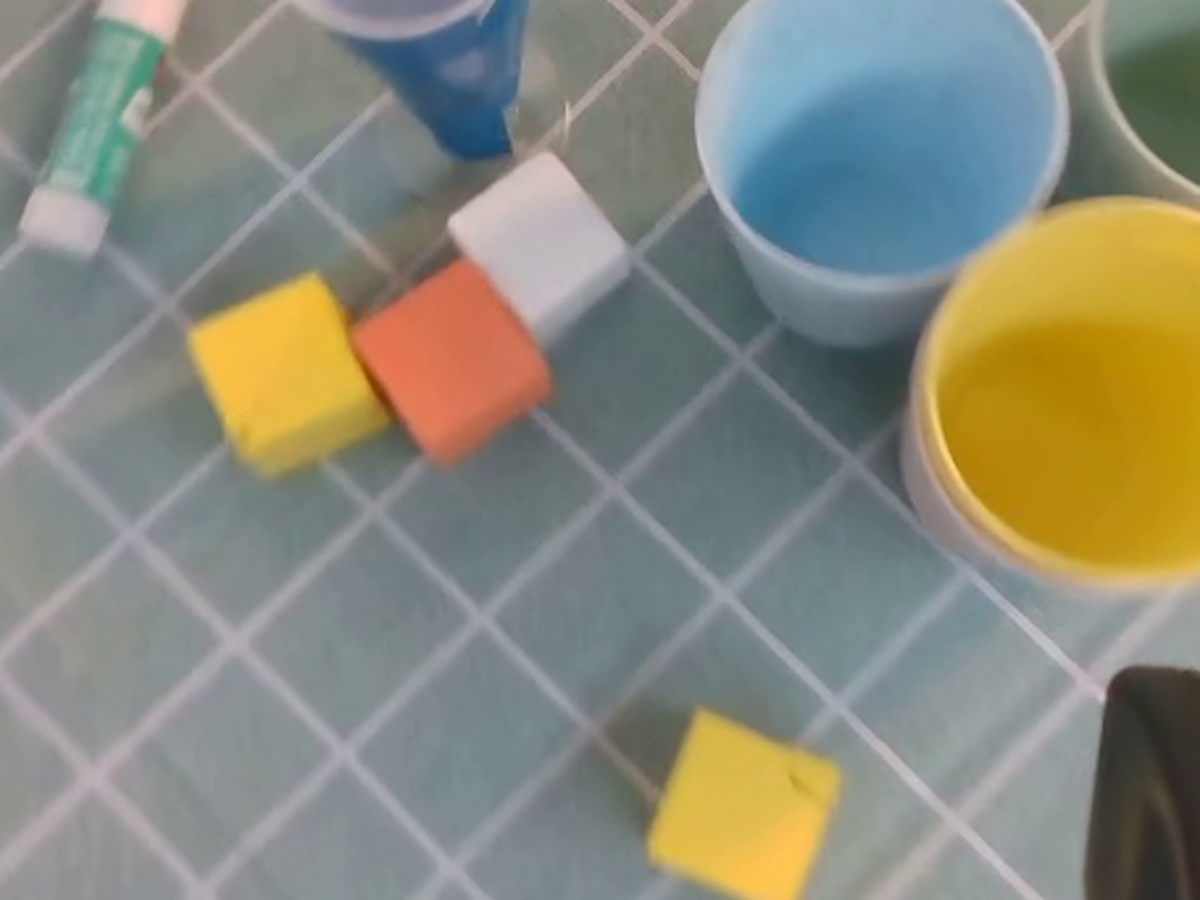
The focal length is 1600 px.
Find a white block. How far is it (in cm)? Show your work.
Pixel: (535, 230)
Edges: (492, 186), (596, 302)
Size in pixels = √((596 − 492)² + (302 − 186)²) = 156 px
Real size ≈ 4.0 cm
Depth = focal length × real size / size in pixels = 1600 × 4.0 / 156 = 41.0 cm
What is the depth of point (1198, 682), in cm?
11.0
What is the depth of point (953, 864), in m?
0.397
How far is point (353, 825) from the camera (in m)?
0.402
